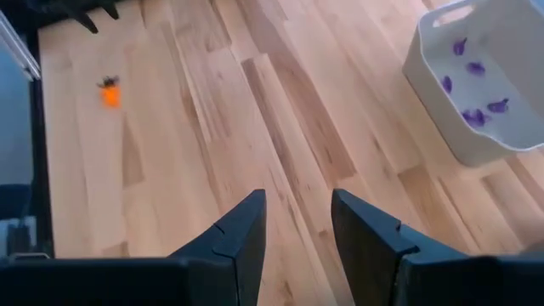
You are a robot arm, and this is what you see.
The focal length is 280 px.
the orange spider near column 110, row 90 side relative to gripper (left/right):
Left
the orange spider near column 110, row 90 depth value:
0.43 m
